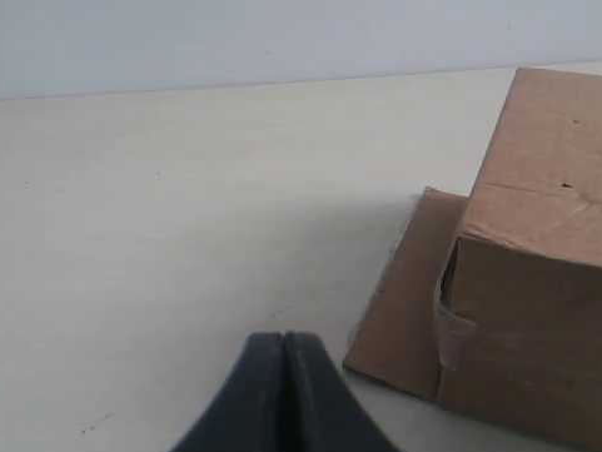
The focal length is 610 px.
- Which is closer to the camera if you compare the surface at (297, 322) and the surface at (508, 237)?
- The surface at (508, 237)
- Checking: how far is the box at (567, 279) from my camera right now? Roughly is fine.
- 256 mm
- I'd like the distance from the camera to the surface at (76, 332). Roughly is fine.
- 381 mm
- camera to the surface at (185, 200) distance pls
Roughly is fine.
- 493 mm
- What's the distance to the surface at (253, 33) from the camera position? Roughly is fine.
- 631 mm
- which is deeper the surface at (588, 291) or the surface at (388, 426)
- The surface at (388, 426)
- Distance, the surface at (185, 200) to the box at (567, 279)? Roughly is fine.
- 313 mm
